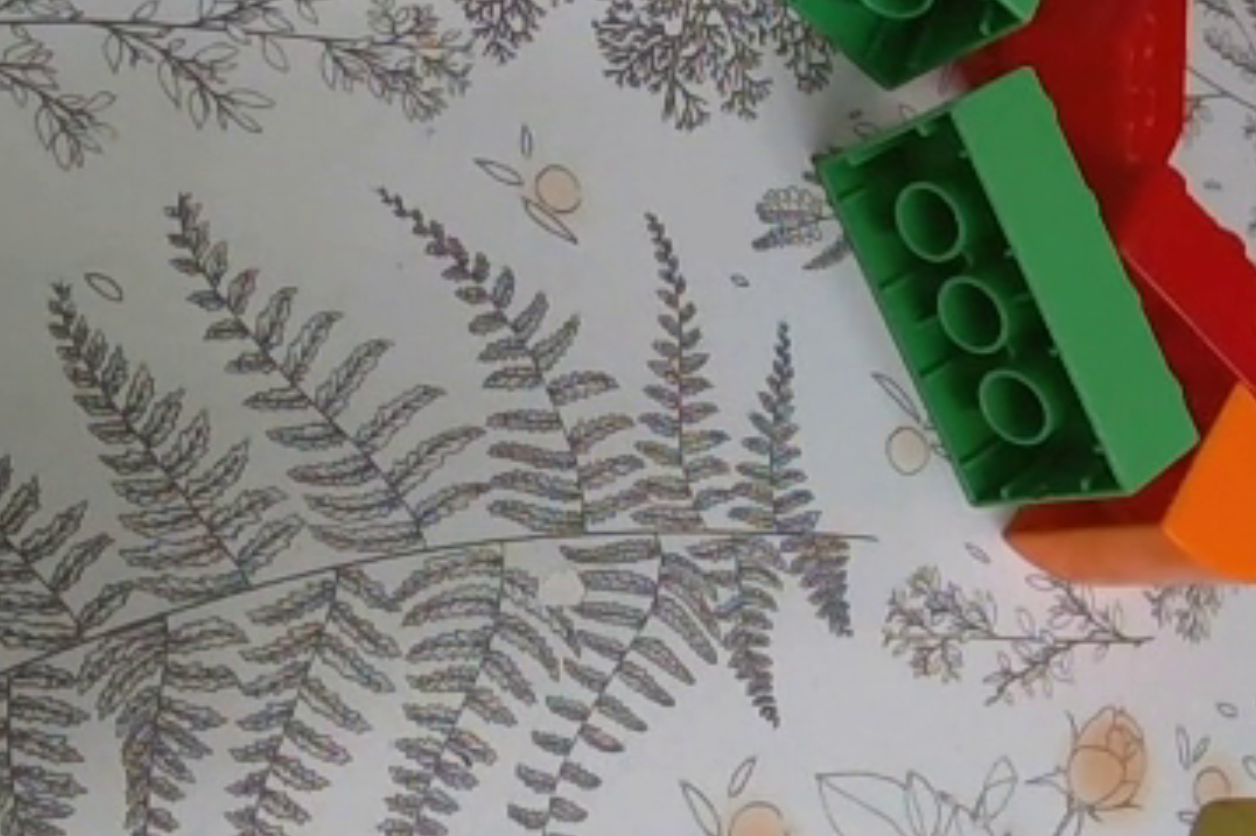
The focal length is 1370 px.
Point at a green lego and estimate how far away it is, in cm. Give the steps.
Location: (967, 211)
Edges: (924, 115), (1096, 494)
Apparent size = sqrt((1096 - 924)**2 + (494 - 115)**2) = 416 px
Physical size ~ 6.3 cm
Depth = focal length * physical size / apparent size = 1370 * 6.3 / 416 = 20.7 cm
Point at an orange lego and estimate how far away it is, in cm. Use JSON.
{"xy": [1240, 512], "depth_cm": 20.8}
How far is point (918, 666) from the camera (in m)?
0.217
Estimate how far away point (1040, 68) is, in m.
0.220
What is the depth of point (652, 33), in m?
0.214
